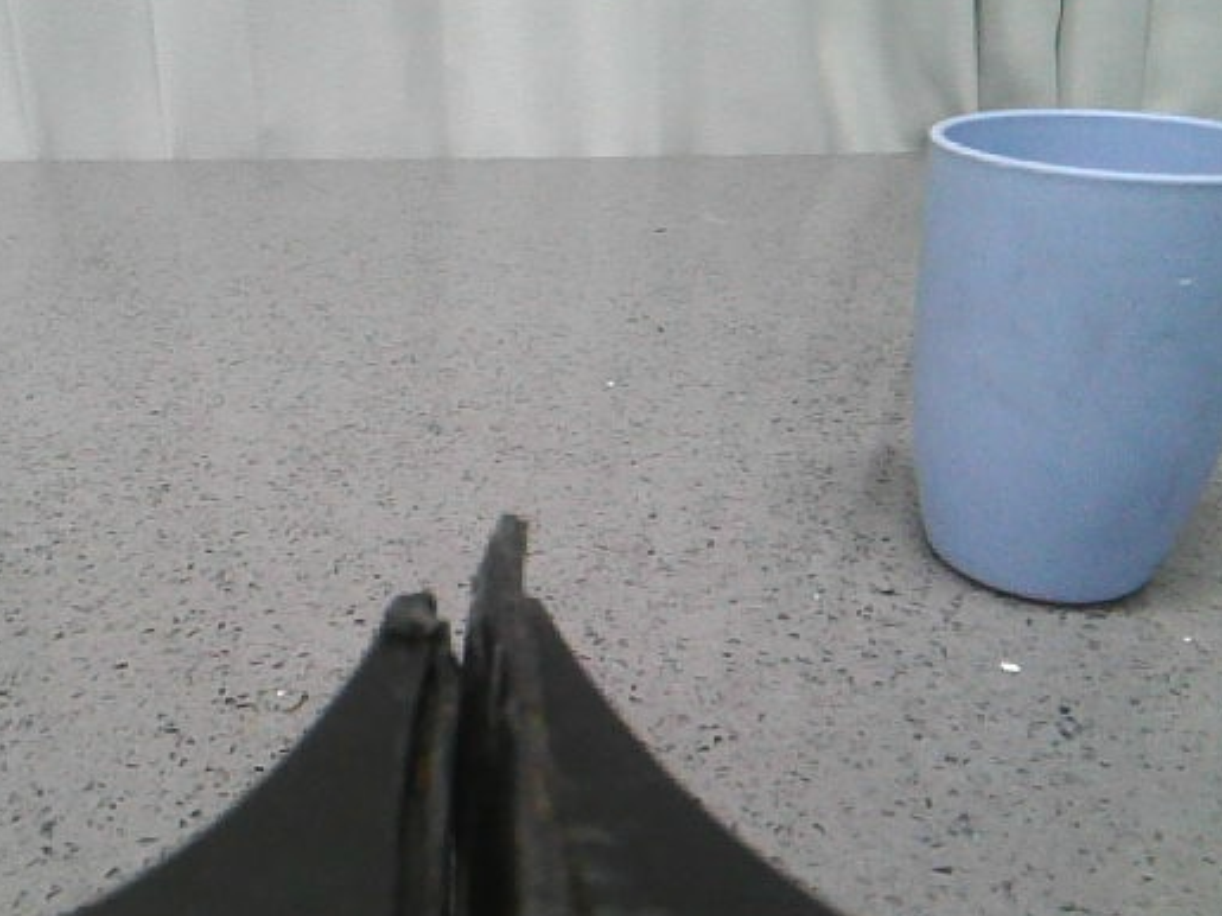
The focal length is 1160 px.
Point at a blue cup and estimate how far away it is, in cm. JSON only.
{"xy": [1076, 312], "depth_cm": 24.4}
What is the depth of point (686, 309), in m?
0.485
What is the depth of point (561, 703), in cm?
9.4
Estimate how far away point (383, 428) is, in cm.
37.8
